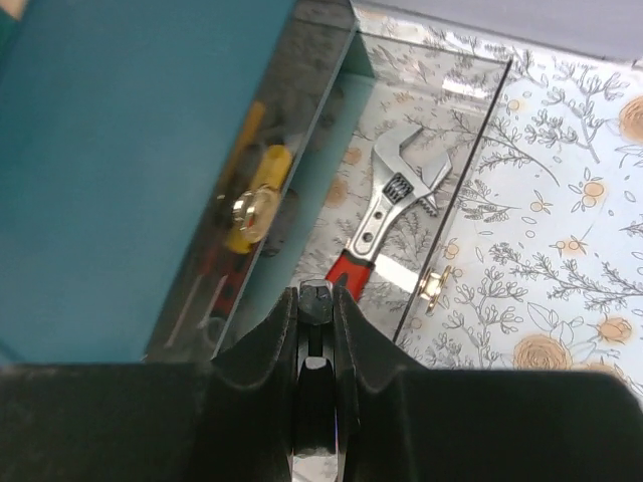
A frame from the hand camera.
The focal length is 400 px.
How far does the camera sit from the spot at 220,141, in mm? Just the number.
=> 227
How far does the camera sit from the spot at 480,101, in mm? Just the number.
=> 340
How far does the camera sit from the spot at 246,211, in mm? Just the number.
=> 247
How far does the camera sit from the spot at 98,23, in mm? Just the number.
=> 274
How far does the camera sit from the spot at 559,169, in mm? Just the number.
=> 314
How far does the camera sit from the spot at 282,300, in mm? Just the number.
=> 125
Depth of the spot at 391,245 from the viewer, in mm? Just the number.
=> 348
